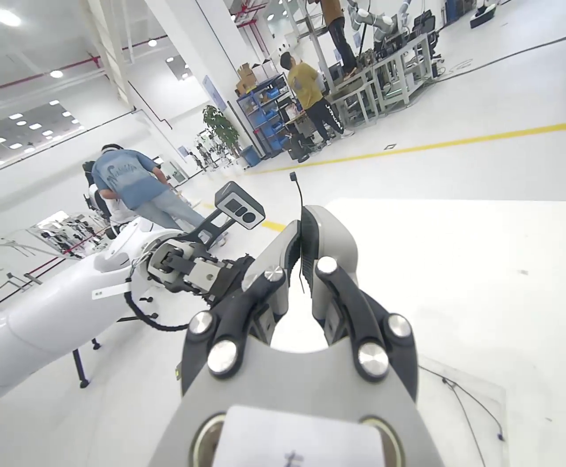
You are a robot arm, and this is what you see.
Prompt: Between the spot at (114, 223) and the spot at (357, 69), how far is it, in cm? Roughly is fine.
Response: About 432 centimetres apart.

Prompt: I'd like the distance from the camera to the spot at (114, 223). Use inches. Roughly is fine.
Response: Around 92 inches.

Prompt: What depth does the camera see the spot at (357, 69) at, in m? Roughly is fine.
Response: It's roughly 3.44 metres from the lens.

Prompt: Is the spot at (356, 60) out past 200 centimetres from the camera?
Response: Yep.

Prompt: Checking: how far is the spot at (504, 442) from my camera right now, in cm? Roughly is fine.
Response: That's 20 centimetres.

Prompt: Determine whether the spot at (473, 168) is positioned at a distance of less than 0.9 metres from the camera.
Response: Nope.

